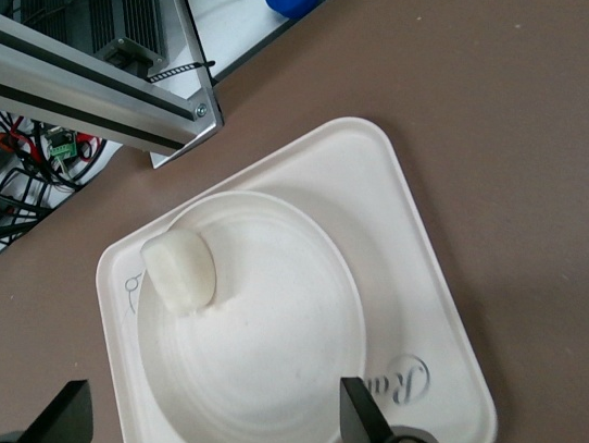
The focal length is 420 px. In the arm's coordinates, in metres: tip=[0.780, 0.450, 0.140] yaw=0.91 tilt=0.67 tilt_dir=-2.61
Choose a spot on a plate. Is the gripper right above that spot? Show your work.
Plate: pixel (245, 371)
Going straight down, the gripper lands at: (351, 341)
Offset right in the picture ≈ -0.087 m
Offset up in the picture ≈ -0.028 m
Picture right, in the arm's axes = (cos(yaw), sin(yaw)) = (cos(0.91), sin(0.91)) = (0.614, 0.790)
Picture up, in the arm's axes = (-sin(yaw), cos(yaw)) = (-0.790, 0.614)
Move = offset right · picture right + offset up · picture up = -0.087 · (0.614, 0.790) + (-0.028) · (-0.790, 0.614) = (-0.031, -0.086) m
Goal = tip + move = (0.780, 0.450) + (-0.031, -0.086) = (0.749, 0.364) m
Distance to move = √((-0.031)² + (-0.086)²) = 0.091 m
Lined up (within 0.02 m)? 0.091 ≥ 0.02, so no
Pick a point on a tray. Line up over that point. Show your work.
Tray: pixel (339, 173)
Going straight down, the gripper lands at: (351, 341)
Offset right in the picture ≈ -0.002 m
Offset up in the picture ≈ 0.111 m
Picture right, in the arm's axes = (cos(yaw), sin(yaw)) = (cos(0.91), sin(0.91)) = (0.614, 0.790)
Picture up, in the arm's axes = (-sin(yaw), cos(yaw)) = (-0.790, 0.614)
Move = offset right · picture right + offset up · picture up = -0.002 · (0.614, 0.790) + 0.111 · (-0.790, 0.614) = (-0.089, 0.067) m
Goal = tip + move = (0.780, 0.450) + (-0.089, 0.067) = (0.691, 0.517) m
Distance to move = √((-0.089)² + 0.067²) = 0.111 m
Already lined up (within 0.02 m)? 0.111 ≥ 0.02, so no
